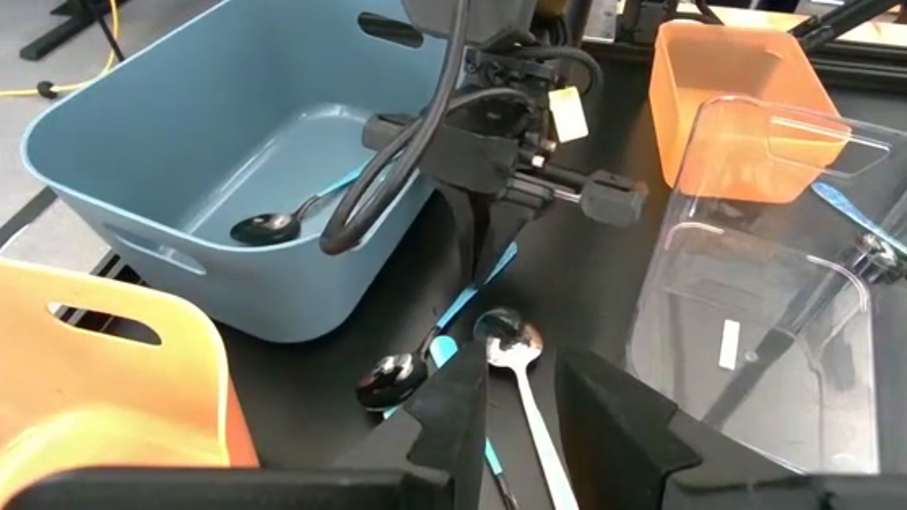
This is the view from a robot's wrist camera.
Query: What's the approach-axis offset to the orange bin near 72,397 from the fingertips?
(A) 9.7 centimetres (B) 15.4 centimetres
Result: (B)
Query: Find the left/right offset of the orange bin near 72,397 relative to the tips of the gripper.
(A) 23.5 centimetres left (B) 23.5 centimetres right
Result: (A)
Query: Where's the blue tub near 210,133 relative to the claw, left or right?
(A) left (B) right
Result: (A)
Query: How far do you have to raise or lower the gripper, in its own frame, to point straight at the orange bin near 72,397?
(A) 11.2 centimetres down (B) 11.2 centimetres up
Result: (A)
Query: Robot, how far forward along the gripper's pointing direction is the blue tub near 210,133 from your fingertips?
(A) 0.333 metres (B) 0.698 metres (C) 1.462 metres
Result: (A)
